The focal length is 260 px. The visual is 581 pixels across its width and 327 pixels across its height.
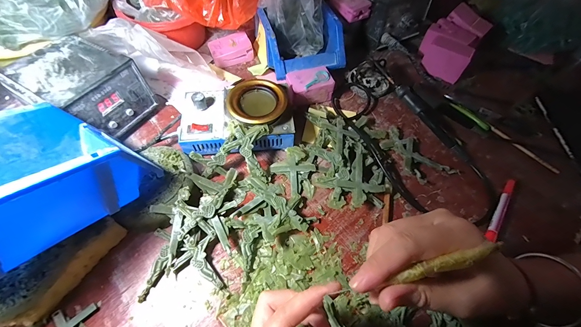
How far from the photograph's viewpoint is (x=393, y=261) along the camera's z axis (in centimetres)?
17.6

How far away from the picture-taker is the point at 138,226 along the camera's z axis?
30.4 cm

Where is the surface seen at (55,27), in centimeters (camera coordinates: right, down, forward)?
(-31.8, -18.4, 35.9)

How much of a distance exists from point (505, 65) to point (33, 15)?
29.51 inches

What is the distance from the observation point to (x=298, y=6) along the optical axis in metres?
0.41

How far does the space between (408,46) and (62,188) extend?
1.969 ft

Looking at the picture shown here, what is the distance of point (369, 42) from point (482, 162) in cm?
28.3

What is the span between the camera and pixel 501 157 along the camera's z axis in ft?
1.28

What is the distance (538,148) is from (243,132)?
1.424ft

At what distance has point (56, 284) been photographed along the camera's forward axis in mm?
254

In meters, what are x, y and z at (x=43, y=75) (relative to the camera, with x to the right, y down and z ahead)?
(-0.304, -0.108, 0.326)

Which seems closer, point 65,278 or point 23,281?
point 23,281

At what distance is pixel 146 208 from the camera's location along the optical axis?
294 mm

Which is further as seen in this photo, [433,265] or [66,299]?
[66,299]

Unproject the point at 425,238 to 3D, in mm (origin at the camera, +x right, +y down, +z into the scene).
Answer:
(93, 52, 181)

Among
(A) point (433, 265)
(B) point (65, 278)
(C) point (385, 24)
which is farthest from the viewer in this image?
(C) point (385, 24)

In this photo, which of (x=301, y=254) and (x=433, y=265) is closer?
(x=433, y=265)

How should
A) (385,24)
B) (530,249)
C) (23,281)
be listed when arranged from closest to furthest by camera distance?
(23,281)
(530,249)
(385,24)

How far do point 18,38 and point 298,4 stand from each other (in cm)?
38.3

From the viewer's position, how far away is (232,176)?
0.34 metres

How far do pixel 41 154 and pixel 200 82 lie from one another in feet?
0.78

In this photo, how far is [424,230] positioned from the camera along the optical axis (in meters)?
0.19

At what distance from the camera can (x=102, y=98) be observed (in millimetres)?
333
